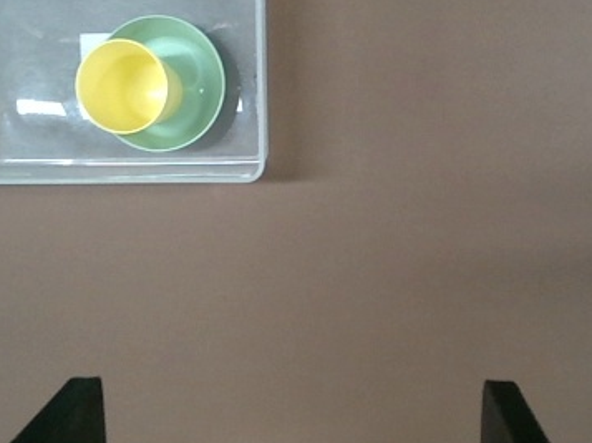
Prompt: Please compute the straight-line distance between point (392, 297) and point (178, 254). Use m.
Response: ~0.210 metres

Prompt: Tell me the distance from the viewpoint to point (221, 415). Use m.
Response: The depth is 0.649 metres.

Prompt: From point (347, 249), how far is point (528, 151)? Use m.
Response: They're about 0.195 metres apart.

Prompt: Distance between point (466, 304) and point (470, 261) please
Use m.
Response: I get 0.042 metres.

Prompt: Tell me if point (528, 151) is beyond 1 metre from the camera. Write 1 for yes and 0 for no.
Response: 0

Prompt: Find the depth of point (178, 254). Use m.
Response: About 0.632 metres.

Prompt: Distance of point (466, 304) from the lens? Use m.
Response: I'd estimate 0.615 metres.

